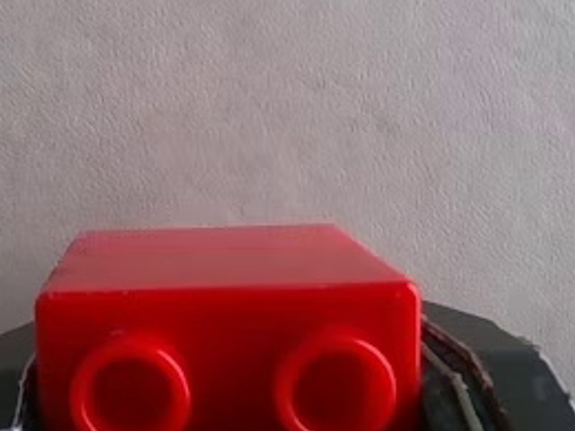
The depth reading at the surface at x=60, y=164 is 109 mm.
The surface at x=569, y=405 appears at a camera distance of 70 mm.
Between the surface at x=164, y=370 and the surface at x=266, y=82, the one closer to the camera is the surface at x=164, y=370.
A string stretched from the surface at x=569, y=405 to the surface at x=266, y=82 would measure 60 mm.
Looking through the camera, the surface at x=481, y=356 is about 76 mm away.
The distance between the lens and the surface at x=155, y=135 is 112 mm.
